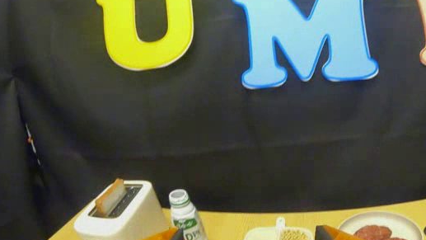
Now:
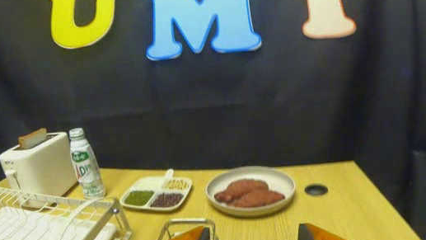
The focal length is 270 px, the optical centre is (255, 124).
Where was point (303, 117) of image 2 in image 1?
[414, 151]
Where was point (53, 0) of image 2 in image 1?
[105, 6]
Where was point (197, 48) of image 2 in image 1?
[305, 75]
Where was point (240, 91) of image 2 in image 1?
[353, 125]
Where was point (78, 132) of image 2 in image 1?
[181, 197]
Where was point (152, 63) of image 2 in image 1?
[247, 92]
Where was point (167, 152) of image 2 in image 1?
[265, 192]
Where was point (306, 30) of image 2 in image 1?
[423, 57]
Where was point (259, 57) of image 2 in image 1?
[374, 86]
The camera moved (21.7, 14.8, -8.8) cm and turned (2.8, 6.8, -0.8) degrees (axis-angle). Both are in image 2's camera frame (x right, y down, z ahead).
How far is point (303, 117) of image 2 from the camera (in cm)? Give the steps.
In image 1: (414, 151)
Lens distortion: too large to triangulate
Depth by eye ≈ 78.6 cm
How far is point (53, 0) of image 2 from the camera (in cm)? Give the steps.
In image 1: (105, 6)
Lens distortion: too large to triangulate
Depth by eye ≈ 65.8 cm
